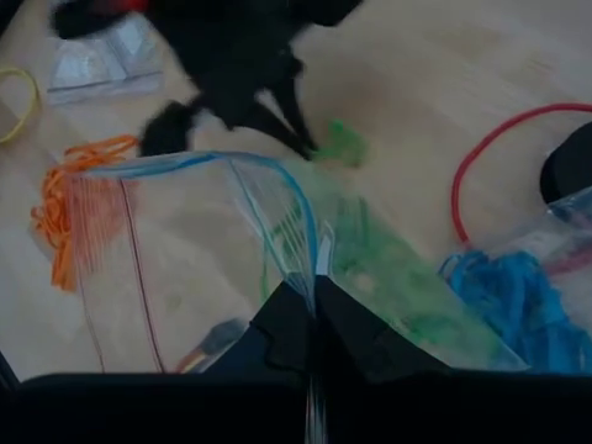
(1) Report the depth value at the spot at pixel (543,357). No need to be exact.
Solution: approximately 25 cm
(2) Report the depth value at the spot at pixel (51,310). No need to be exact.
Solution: approximately 41 cm
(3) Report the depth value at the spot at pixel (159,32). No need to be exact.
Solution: approximately 24 cm
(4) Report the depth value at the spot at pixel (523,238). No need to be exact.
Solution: approximately 29 cm
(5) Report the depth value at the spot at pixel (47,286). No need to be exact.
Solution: approximately 41 cm
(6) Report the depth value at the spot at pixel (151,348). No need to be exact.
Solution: approximately 36 cm
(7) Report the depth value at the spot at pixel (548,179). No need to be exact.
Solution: approximately 27 cm
